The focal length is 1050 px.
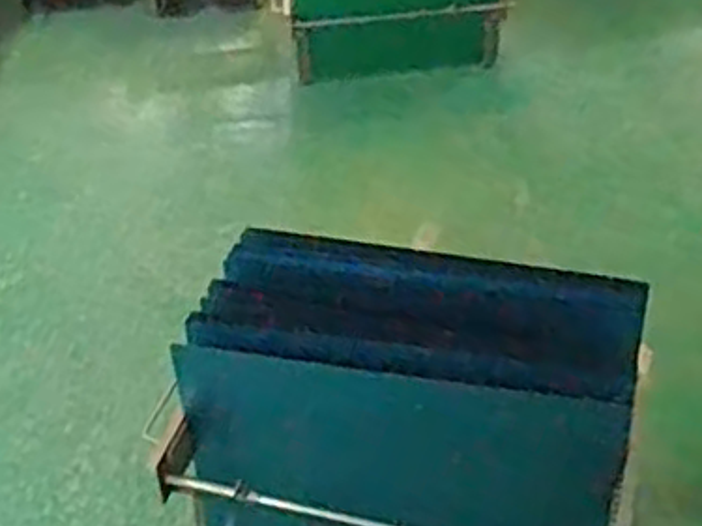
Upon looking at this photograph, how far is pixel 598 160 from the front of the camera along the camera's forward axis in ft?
9.511

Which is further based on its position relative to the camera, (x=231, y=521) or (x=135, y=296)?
(x=135, y=296)

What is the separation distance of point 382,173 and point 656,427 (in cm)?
100.8

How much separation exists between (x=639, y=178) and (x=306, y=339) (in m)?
1.374

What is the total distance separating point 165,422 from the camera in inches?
64.34

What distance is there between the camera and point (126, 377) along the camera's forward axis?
2.187 meters

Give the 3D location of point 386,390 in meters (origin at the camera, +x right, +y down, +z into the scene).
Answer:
(0.057, 0.209, 1.751)

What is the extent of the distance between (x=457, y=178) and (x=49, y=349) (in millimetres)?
1153

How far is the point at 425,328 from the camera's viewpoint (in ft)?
5.717

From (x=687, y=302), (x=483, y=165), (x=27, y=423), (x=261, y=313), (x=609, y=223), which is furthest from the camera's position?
(x=483, y=165)

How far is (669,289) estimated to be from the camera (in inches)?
94.02

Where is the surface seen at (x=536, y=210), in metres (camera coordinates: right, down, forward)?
(0.449, -0.129, 2.643)

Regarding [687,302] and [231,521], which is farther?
[687,302]

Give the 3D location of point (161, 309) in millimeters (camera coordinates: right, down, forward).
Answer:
(-425, 106, 2342)

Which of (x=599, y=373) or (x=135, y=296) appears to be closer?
(x=599, y=373)

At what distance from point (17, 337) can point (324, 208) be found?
820 mm

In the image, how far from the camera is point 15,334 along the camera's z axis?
7.648 feet

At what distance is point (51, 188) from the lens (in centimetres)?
283.7

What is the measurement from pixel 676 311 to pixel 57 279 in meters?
1.409

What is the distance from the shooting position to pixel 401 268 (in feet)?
5.723

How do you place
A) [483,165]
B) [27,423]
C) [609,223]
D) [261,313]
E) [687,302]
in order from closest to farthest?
[261,313], [27,423], [687,302], [609,223], [483,165]

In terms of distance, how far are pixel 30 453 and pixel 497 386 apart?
35.90 inches

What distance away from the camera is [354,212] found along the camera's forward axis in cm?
261.3
